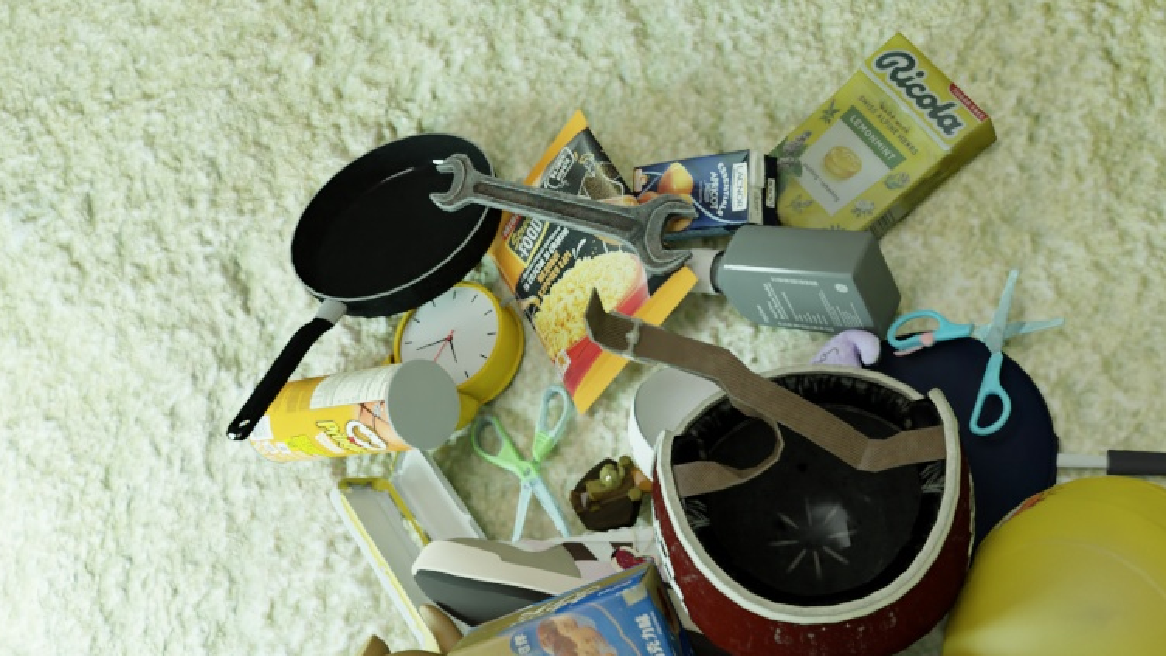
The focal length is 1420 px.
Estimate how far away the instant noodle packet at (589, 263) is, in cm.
122.8
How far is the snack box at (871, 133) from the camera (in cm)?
116.1
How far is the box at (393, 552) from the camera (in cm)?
120.0
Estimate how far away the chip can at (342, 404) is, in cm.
123.5
